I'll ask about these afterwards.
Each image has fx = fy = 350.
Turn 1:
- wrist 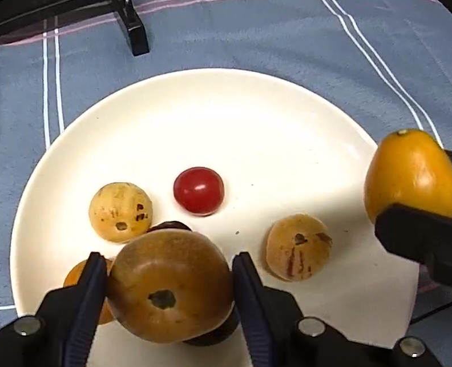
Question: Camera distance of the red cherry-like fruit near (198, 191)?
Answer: roughly 21.2 cm

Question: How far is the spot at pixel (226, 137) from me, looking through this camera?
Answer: roughly 25.4 cm

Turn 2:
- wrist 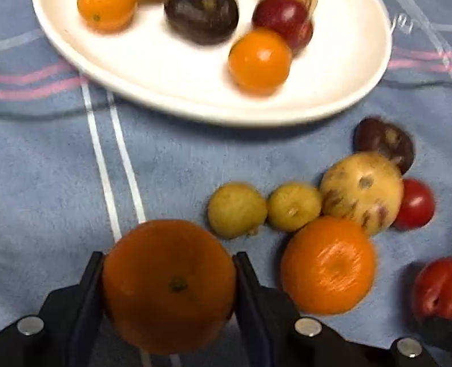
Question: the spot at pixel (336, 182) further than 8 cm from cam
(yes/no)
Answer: yes

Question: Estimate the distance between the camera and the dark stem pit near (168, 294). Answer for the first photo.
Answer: roughly 10.9 cm

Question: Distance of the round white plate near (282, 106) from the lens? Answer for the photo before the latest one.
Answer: roughly 25.5 cm

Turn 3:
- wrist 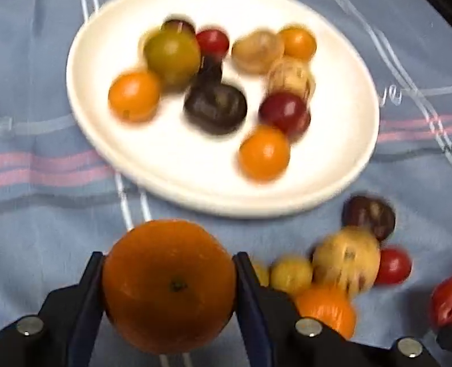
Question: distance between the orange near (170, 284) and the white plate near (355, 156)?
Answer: roughly 19.4 cm

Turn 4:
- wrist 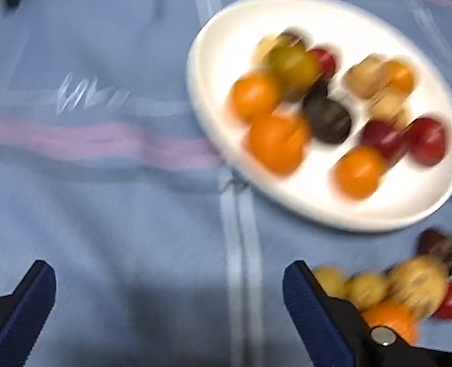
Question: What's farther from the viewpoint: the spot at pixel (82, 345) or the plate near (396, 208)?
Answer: the plate near (396, 208)

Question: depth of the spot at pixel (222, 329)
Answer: roughly 20.1 cm

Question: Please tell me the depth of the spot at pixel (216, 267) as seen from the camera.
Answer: roughly 21.9 cm

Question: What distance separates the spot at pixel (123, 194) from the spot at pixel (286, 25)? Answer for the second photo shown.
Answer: roughly 13.3 cm

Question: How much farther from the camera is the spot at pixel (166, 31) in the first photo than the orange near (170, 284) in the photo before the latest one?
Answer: 22.7 cm

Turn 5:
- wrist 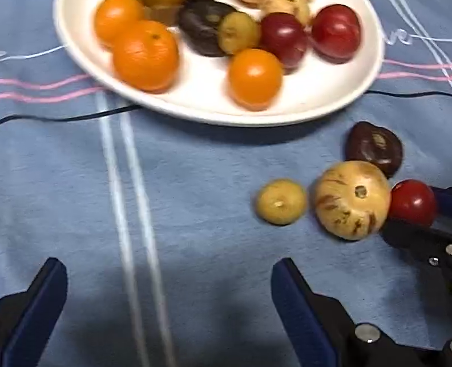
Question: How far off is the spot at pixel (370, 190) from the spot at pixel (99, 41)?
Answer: roughly 19.4 cm

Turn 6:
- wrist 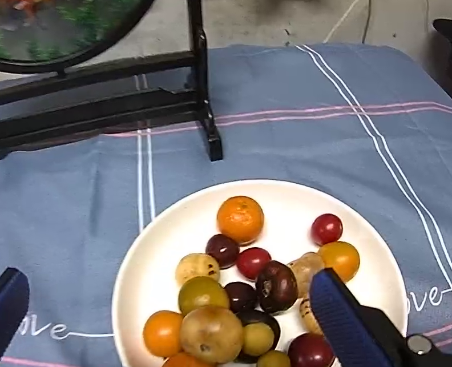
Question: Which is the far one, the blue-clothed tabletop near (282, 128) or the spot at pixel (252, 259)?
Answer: the blue-clothed tabletop near (282, 128)

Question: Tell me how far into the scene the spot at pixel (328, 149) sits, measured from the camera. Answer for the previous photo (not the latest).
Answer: roughly 22.3 cm

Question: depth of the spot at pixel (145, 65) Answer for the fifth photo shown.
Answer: roughly 19.0 cm

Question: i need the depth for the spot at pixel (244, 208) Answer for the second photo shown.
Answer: roughly 16.0 cm

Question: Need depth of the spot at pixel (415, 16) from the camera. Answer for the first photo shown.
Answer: roughly 35.6 cm

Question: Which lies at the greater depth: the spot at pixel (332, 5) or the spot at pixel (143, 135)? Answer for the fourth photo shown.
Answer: the spot at pixel (332, 5)

